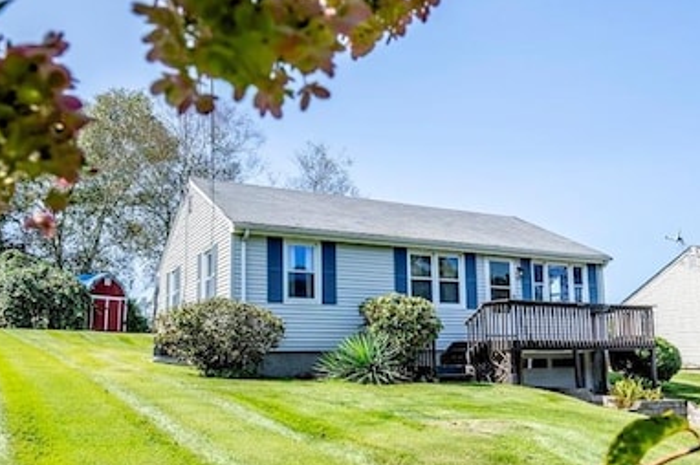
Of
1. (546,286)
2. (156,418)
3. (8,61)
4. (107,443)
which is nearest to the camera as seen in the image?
(8,61)

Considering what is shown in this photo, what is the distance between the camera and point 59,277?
21013 mm

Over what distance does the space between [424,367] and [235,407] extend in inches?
245

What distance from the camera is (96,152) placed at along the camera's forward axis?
2452 cm

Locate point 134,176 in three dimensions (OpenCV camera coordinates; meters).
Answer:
(-8.57, -2.17, 25.69)

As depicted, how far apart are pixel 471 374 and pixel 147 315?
17557 millimetres

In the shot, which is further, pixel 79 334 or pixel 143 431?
pixel 79 334

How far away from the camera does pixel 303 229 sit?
12866 mm

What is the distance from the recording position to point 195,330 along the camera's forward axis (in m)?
10.7

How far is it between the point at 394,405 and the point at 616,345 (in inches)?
302

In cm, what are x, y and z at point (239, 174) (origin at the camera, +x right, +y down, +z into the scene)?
(-454, -232, 2643)

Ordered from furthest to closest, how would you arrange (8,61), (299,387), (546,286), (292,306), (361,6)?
(546,286) → (292,306) → (299,387) → (361,6) → (8,61)

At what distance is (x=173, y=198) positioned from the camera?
26.0 m

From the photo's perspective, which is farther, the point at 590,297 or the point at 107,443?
the point at 590,297

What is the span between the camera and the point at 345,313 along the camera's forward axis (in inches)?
520

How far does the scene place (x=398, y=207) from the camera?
17.0m

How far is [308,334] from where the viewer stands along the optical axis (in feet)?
42.0

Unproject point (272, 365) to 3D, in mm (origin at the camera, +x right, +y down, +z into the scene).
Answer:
(-1502, 2584, 12126)

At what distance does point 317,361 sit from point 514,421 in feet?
19.9

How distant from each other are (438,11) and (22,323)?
71.9ft

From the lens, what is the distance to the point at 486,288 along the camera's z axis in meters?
14.9

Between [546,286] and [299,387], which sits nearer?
[299,387]

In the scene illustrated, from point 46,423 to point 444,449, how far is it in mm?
3587
